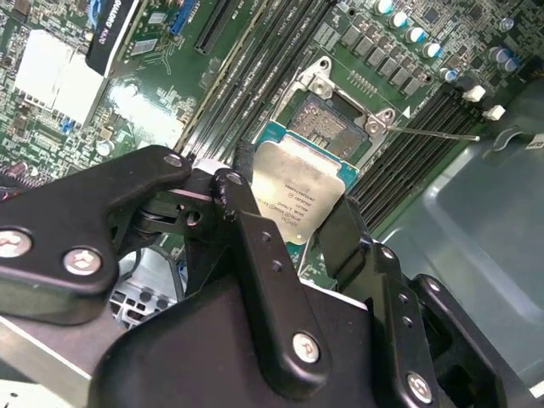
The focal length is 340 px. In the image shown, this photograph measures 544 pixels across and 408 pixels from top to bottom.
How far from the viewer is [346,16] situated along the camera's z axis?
20.1 centimetres

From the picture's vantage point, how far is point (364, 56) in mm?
211

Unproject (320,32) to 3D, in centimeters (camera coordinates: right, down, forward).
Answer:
(3.0, -10.4, 20.4)

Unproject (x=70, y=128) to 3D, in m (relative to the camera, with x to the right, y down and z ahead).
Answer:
(-0.137, -0.050, 0.227)

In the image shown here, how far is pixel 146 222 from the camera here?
0.10 m

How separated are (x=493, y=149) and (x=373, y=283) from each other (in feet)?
0.60

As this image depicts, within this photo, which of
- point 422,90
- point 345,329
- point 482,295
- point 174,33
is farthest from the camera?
point 422,90

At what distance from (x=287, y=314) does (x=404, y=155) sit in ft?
0.67

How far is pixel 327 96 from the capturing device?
0.22 m

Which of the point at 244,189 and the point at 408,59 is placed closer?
the point at 244,189

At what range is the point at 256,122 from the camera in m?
0.23

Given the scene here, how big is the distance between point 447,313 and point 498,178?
0.15 metres

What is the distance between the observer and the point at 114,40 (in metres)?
0.14

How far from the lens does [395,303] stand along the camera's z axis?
0.09 m

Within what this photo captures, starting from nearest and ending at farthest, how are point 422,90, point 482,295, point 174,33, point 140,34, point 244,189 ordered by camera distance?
point 244,189 < point 140,34 < point 482,295 < point 174,33 < point 422,90

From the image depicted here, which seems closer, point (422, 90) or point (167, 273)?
point (422, 90)

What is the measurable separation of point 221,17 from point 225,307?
185 mm

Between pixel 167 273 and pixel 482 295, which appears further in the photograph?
pixel 167 273

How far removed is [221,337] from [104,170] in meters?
0.05

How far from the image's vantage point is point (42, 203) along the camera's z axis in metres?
0.07

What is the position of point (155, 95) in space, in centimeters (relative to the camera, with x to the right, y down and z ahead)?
(-7.6, -7.0, 21.9)

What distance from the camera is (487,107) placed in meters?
0.21

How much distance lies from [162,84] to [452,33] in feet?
0.61
